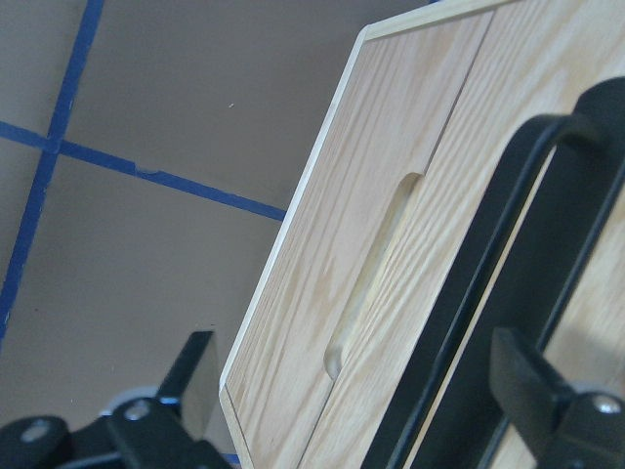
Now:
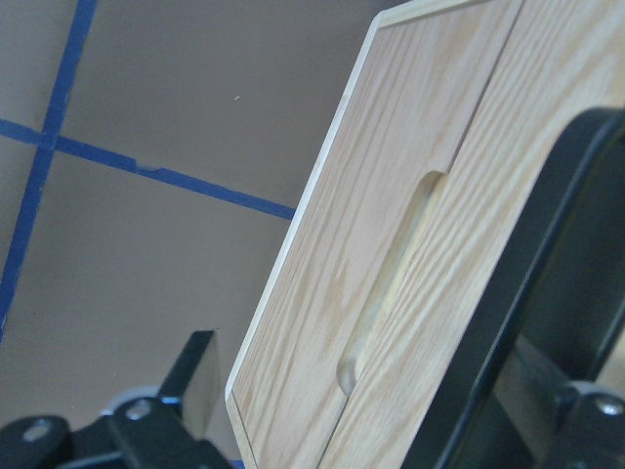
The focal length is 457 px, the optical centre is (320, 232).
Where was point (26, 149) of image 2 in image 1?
[32, 152]
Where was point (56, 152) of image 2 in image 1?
[59, 156]
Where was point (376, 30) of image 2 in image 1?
[362, 43]
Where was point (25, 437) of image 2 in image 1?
on the gripper
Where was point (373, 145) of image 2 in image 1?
[358, 149]
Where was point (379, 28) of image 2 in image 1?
[364, 42]
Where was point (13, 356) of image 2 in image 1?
[15, 350]
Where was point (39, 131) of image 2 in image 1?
[44, 135]
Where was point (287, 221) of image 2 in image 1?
[278, 222]
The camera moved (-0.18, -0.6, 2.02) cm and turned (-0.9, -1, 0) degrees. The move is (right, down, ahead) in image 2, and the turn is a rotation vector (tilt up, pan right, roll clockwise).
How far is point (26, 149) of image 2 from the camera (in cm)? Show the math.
In image 1: (32, 152)
Lens distortion: small
With the camera's turn undone = (32, 152) rotated by (0.9, 1, 0) degrees = (42, 145)
Parallax in x = 42 - 26 = 16 px
Pixels from centre = 42 - 320 = -278 px
Depth = (focal length · move right - pixels from centre · move ahead) / parallax = (457 · (-0.18) - (-278) · 2.02) / 16 = (-82.26 - (-561.56)) / 16 = 479.3 / 16 = 30.0 cm
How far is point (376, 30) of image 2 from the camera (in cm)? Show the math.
In image 1: (362, 43)
Lens distortion: small
With the camera's turn undone = (362, 43) rotated by (0.9, 1, 0) degrees = (370, 34)
Parallax in x = 370 - 376 = -6 px, too small to triangulate
Depth ≈ 33.8 cm
